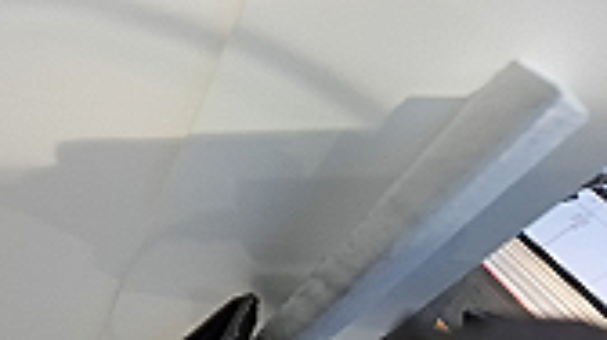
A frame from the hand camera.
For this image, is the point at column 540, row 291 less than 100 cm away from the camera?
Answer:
no
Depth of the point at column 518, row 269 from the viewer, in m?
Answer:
2.597 m
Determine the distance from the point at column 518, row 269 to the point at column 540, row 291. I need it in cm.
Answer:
20.0 cm
